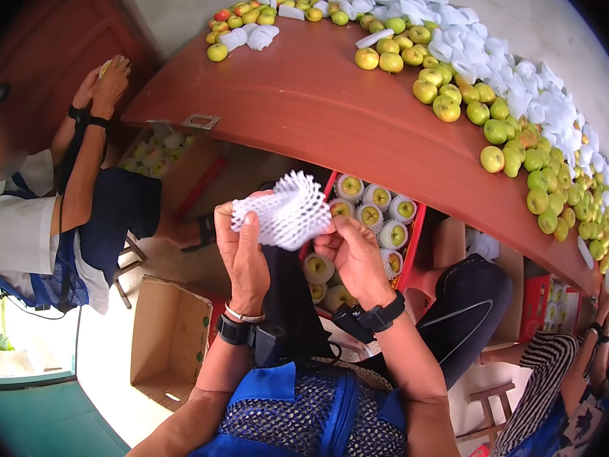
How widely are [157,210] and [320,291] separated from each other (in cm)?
48.3

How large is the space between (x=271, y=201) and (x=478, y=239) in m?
0.772

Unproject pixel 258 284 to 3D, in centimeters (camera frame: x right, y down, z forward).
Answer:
(-5.2, 6.4, 25.8)

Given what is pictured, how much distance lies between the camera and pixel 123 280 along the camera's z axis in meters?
0.805

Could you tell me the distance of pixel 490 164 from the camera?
0.380m

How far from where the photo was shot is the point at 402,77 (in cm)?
49.4

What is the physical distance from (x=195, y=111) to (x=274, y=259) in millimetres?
440

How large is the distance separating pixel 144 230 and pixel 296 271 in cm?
42.5

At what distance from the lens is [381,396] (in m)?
0.229

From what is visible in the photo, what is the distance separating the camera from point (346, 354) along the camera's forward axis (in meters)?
0.705

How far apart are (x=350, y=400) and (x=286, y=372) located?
0.091m

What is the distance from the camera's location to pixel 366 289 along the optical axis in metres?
0.274

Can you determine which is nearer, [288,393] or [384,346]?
[288,393]

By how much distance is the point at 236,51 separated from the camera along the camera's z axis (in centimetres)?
56.9

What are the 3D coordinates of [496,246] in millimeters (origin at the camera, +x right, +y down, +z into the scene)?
(674, 57, 615)

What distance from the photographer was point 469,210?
38.7 centimetres

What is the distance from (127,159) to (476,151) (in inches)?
42.27

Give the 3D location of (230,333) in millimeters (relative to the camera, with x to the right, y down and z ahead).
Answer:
(-92, 130, 261)

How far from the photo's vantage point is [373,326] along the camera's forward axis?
27.8 cm
